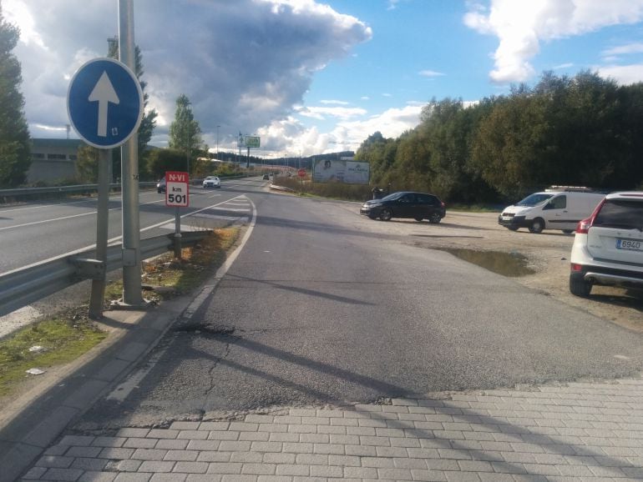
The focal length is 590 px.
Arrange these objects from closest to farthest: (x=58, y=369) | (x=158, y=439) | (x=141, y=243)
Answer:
(x=158, y=439), (x=58, y=369), (x=141, y=243)

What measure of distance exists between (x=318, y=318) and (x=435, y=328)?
150cm

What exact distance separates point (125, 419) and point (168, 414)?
31 cm

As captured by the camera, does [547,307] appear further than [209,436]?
Yes

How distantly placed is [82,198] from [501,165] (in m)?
30.4

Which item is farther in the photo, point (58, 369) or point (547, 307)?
point (547, 307)

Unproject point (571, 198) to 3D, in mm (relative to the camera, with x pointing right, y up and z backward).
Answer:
(11060, 1902, -25969)

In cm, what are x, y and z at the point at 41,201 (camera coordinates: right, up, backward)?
(-1534, 217, -3216)

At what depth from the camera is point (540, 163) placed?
43875 mm

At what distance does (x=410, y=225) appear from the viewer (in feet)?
92.8

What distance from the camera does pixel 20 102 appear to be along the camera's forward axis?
4144 cm

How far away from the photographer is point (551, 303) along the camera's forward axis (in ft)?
30.5

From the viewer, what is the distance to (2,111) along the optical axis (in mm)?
38594

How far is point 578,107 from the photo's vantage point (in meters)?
43.3

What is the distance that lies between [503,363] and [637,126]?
44889mm

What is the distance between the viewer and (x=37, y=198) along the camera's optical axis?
33.2 meters

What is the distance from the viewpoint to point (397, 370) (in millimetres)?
5660

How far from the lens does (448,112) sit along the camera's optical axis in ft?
209

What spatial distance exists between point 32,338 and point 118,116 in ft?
8.66

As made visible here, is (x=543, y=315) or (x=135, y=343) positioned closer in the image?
(x=135, y=343)

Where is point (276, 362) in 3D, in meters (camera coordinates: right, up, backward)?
(-0.44, -1.19, -5.74)

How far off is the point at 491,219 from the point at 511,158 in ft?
32.2

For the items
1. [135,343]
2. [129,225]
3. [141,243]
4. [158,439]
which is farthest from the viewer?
[141,243]
